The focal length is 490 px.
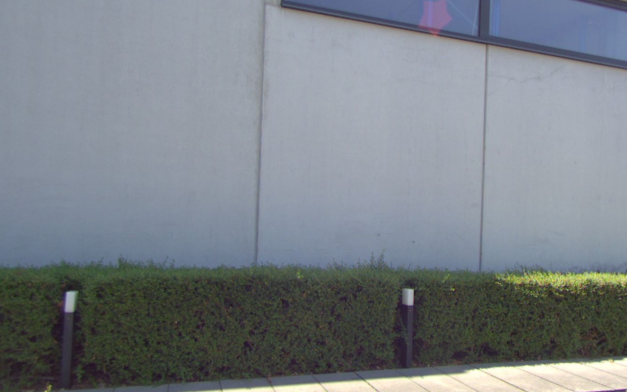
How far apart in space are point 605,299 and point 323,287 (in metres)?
3.26

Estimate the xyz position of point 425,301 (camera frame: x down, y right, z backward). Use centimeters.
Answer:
(99, 109, -462)

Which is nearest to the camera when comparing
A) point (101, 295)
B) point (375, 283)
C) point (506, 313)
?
point (101, 295)

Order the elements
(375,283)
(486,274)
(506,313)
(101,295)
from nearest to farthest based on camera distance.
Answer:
(101,295) < (375,283) < (506,313) < (486,274)

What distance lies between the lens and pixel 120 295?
390cm

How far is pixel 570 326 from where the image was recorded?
5.01 meters

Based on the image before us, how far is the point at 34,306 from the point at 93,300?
0.42 meters

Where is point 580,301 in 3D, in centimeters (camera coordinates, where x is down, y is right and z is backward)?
(110, 290, -509)

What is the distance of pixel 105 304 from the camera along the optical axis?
3865mm

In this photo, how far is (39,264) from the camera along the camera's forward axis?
4852 mm

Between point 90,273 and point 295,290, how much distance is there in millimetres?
1839

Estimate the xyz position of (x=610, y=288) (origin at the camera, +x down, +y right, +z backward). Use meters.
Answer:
(0.98, 3.30, -5.20)

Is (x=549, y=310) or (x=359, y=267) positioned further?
(x=549, y=310)

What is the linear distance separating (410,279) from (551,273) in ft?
5.94

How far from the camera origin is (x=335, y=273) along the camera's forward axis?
4.91 m

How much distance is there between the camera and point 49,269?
4.42 m

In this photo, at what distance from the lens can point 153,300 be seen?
395 cm

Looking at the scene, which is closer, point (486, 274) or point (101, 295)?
point (101, 295)

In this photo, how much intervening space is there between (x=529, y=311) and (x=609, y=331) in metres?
1.12

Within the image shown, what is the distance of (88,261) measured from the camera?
16.3 ft

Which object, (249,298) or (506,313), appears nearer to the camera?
(249,298)

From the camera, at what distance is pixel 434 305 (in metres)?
4.63

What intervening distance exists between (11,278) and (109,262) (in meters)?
1.00
